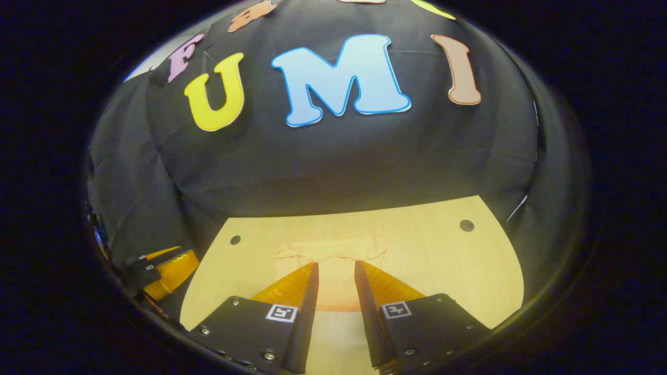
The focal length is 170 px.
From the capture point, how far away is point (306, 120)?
1.517 ft

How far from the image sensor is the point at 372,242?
50.0 cm

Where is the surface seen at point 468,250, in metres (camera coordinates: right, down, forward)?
(0.412, 0.204, 0.359)

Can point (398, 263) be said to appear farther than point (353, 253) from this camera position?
No

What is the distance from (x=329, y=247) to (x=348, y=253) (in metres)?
0.072

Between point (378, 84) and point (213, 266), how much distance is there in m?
0.921

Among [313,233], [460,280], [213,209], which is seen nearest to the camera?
[460,280]

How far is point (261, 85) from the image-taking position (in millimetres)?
397

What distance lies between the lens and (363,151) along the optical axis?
50.2 cm

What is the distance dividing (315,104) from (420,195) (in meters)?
0.511

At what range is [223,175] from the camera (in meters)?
0.611

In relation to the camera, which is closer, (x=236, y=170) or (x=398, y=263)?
(x=398, y=263)

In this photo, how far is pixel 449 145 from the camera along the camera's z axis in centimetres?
44.0

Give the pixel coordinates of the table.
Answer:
(469, 276)

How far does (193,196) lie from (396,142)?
1.101m

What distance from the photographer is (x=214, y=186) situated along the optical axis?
657 millimetres

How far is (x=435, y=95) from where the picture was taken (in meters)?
0.353

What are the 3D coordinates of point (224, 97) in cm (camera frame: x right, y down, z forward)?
(-38.2, -37.2, 39.4)
